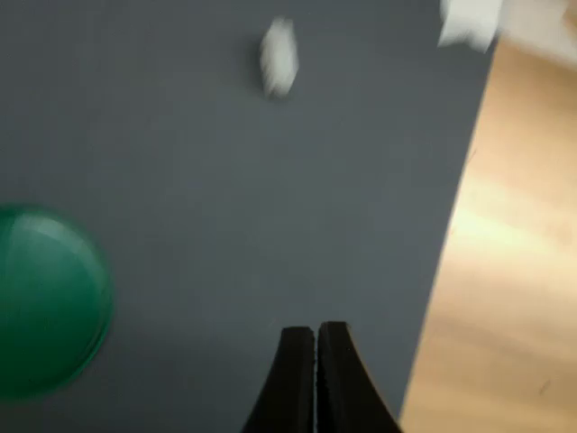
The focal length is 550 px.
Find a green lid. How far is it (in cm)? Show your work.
Position in the image: (55, 280)
Endpoints: (55, 216), (55, 387)
Span in pixels = 387 - 216 = 171 px
True span ≈ 8.1 cm
Distance = focal length * true span / span in pixels = 550 * 8.1 / 171 = 26.1 cm
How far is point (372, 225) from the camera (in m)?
0.298
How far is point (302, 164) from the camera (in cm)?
29.1
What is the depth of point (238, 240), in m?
0.284
